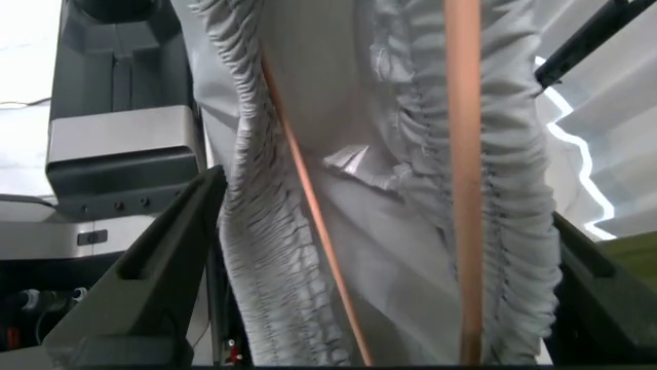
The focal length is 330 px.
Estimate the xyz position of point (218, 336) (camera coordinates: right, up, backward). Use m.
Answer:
(-0.105, -0.147, -0.318)

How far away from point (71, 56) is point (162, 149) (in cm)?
16.9

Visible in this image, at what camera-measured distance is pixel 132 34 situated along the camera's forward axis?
0.387 m

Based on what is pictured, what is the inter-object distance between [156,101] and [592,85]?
4.935 ft

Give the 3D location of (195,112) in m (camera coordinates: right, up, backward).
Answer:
(-0.148, 0.081, -0.373)

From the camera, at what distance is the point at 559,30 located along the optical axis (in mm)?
1324

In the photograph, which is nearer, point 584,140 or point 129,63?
point 129,63

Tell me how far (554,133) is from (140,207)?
1.488 meters

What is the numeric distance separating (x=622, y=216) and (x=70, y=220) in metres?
1.540

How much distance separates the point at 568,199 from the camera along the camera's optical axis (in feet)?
3.999

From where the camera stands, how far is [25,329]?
0.889 ft

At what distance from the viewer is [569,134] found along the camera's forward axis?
51.79 inches

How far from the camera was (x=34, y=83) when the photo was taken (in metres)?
1.092

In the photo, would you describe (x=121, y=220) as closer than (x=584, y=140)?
Yes

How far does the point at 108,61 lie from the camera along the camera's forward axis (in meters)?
0.379

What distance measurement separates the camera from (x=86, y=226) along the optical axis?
0.327 metres

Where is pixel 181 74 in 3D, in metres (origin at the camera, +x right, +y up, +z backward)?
(-0.171, 0.129, -0.387)

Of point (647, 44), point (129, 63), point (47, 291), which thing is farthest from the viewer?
point (647, 44)

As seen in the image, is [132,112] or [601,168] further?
[601,168]

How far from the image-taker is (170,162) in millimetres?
351

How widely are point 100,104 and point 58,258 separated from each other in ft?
0.551

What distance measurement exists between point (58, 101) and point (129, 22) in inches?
4.76

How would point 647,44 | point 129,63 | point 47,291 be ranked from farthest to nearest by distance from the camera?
point 647,44 > point 129,63 > point 47,291
